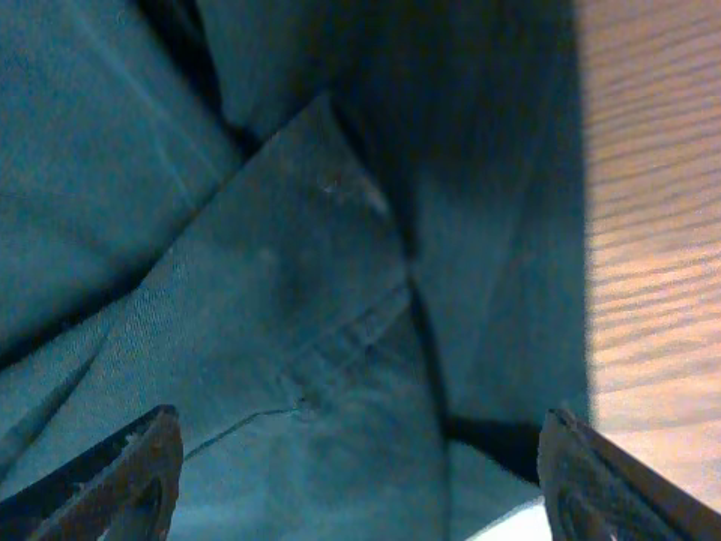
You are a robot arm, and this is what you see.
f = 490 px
> Please say if the fabric seen at (316, 287) is on the left or right of the tool. Use a full sentence.
Relative to the gripper, the fabric seen at (316, 287) is on the left.
> How far is it, along the gripper's heading, from the fingertips to the fabric seen at (316, 287)? [millimeters] Use a full sentence.
Ignoring sideways offset, the fabric seen at (316, 287) is ahead of the fingertips along the approach axis by 74 mm.
